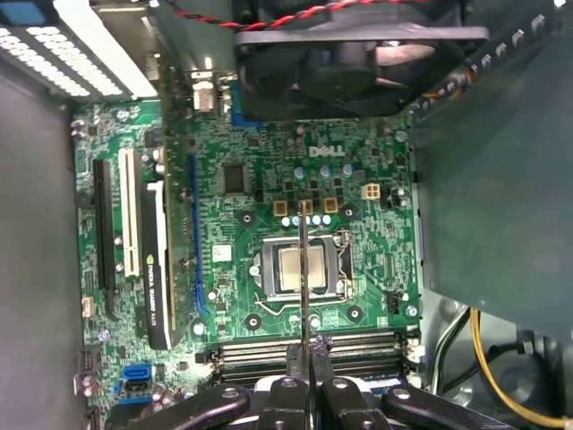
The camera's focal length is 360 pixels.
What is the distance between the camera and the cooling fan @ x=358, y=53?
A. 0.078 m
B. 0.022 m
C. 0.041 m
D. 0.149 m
D.

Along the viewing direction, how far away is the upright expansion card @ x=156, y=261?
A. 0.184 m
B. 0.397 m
A.

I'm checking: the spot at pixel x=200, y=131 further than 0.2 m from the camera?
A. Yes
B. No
A.

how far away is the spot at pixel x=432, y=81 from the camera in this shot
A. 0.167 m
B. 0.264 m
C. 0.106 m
A.

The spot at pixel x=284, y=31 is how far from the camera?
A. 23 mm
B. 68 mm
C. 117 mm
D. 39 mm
C.

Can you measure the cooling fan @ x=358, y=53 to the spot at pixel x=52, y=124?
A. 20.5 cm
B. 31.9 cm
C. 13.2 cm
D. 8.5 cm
A.

